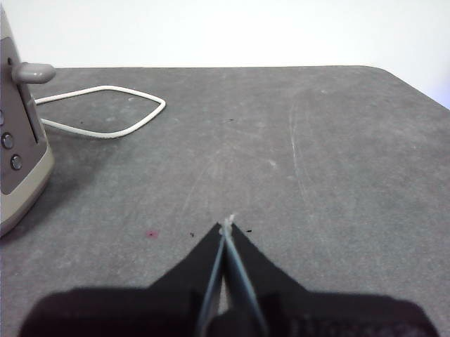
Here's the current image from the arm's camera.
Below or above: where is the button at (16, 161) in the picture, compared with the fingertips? In the picture, the button at (16, 161) is above the fingertips.
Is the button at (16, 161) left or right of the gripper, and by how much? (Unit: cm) Best guess: 18.1 cm left.
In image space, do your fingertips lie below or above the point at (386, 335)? In the image, the fingertips are above the point at (386, 335).
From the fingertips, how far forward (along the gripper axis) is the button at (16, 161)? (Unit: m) 0.139 m from the fingertips.
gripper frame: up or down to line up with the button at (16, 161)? The gripper should go down.
